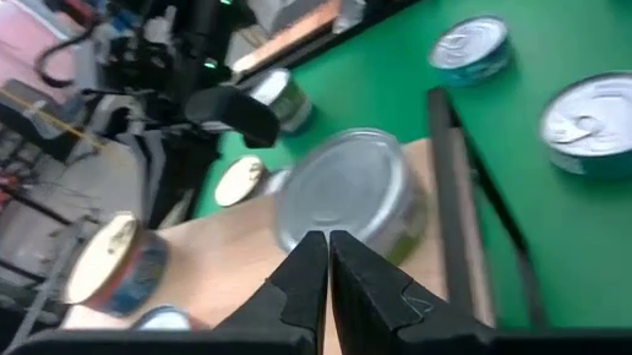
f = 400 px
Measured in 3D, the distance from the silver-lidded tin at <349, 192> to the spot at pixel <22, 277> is 358.3 cm.
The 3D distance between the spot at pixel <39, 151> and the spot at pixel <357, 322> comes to 538.5 cm.
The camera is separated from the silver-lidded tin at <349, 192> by 21.1 cm.
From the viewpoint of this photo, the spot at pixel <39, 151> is 438.0 cm away.
